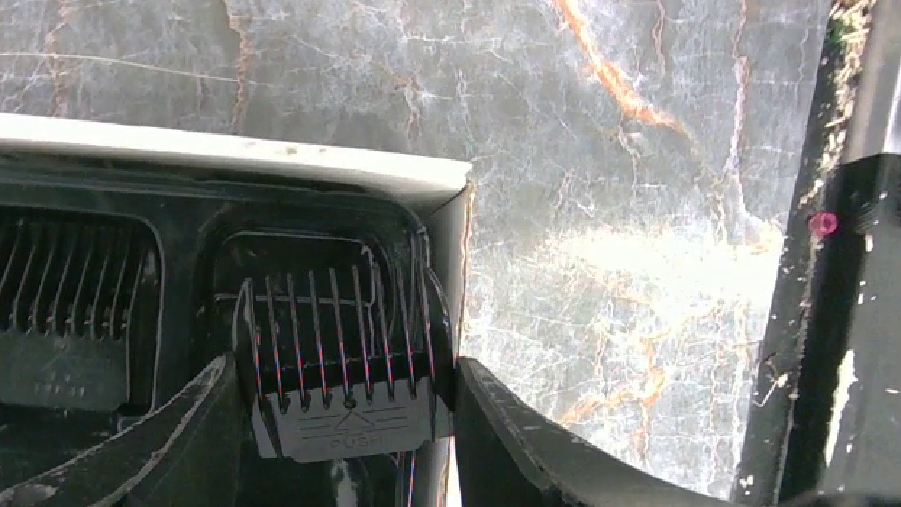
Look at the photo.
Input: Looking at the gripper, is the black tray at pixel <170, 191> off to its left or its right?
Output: Left
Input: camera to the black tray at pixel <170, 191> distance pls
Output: Approximately 15.8 cm
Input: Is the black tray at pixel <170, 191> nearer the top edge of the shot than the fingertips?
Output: Yes
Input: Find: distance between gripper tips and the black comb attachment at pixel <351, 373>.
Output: Approximately 0.4 cm
